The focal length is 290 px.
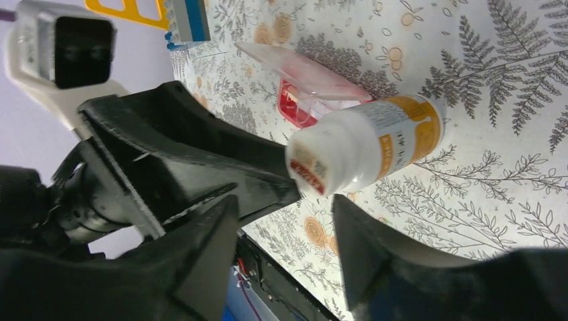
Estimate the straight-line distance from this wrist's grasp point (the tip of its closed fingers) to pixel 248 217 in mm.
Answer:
34

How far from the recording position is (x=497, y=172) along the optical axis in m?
0.180

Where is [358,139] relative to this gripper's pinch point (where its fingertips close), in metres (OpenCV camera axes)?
(0.040, -0.031, 0.007)

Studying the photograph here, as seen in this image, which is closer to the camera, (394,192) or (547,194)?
(547,194)

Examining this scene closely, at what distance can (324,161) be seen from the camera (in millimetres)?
149

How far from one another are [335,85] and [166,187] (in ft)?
0.515

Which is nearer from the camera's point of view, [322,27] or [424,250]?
[424,250]

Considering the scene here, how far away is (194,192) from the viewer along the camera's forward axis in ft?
0.566

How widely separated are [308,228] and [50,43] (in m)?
0.308

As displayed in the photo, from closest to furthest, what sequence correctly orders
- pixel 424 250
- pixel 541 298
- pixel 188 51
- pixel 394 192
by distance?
1. pixel 541 298
2. pixel 424 250
3. pixel 394 192
4. pixel 188 51

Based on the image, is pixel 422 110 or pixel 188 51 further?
pixel 188 51

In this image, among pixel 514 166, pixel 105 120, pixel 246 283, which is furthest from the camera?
pixel 246 283

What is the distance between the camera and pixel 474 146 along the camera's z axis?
18.7cm

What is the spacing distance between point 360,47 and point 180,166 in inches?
6.69

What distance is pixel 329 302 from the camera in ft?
1.256

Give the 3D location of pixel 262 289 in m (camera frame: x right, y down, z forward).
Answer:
(-0.045, 0.240, 0.549)

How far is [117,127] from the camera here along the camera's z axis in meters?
0.152

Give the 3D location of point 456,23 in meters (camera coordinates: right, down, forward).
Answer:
(0.104, -0.086, 0.175)

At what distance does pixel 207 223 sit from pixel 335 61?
20.8 centimetres

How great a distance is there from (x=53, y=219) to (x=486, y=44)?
12.17 inches

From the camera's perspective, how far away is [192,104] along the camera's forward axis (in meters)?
0.207

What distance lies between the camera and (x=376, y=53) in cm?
22.5

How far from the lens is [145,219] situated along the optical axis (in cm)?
17.1

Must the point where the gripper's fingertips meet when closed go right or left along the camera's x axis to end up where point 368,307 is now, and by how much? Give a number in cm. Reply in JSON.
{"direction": "right", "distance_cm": 2.5}

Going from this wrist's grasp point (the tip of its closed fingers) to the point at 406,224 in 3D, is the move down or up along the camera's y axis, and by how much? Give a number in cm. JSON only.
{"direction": "down", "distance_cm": 3.4}

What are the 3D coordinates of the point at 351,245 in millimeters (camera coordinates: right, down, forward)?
(24, 30, 106)

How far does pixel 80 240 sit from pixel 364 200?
24.4 centimetres
